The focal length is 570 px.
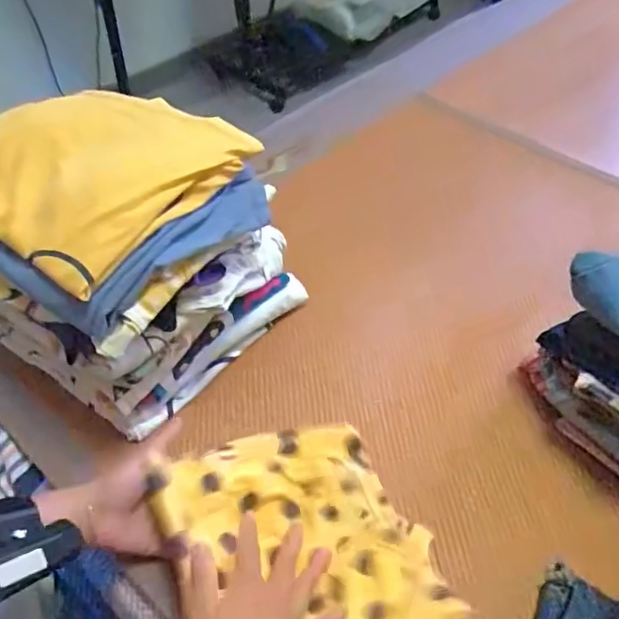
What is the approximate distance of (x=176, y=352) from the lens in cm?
57.1

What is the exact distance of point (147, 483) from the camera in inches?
19.28

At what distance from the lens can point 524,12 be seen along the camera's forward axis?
1290 millimetres

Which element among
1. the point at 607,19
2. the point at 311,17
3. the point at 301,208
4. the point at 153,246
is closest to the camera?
the point at 153,246

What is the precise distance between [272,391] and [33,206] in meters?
0.35

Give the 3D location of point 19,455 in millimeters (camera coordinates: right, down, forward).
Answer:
(-320, 161, 587)

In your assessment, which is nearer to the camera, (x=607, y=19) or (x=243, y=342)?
(x=243, y=342)

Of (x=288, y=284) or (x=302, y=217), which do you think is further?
(x=302, y=217)

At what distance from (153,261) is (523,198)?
0.69 m

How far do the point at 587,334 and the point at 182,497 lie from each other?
44.8 centimetres

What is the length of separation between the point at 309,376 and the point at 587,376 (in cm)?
30.9

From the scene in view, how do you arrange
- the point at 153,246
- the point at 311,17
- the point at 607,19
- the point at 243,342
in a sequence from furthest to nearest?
the point at 311,17 → the point at 607,19 → the point at 243,342 → the point at 153,246

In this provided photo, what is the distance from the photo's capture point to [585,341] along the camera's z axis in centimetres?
61.8

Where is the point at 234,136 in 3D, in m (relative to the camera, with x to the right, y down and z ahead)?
(-0.072, -0.158, 0.538)

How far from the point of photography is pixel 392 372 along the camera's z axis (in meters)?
0.71

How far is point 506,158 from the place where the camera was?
0.96 metres

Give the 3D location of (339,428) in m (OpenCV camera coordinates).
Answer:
(0.031, 0.129, 0.603)

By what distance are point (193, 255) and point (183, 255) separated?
0.035 ft

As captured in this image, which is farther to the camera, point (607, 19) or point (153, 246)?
point (607, 19)

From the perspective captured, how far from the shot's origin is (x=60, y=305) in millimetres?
471

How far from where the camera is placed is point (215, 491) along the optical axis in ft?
1.74

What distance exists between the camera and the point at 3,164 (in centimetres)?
53.2

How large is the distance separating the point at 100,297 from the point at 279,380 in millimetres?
310
